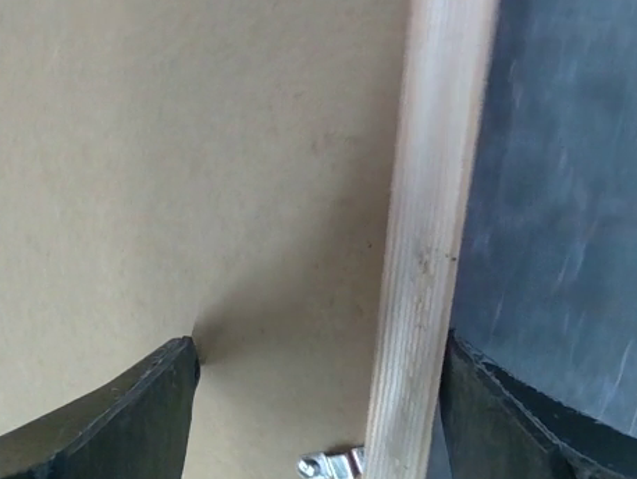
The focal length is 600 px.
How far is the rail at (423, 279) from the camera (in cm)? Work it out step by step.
Actual size ≈ 1.7 cm
Edge pixels: (382, 275), (454, 282)
Apparent size = √((454 - 382)² + (282 - 275)²) = 72 px
Distance = focal length · actual size / apparent size = 600 · 1.7 / 72 = 14.2 cm
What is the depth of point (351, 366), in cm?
15.6
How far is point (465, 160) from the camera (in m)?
0.14
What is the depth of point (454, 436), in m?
0.13
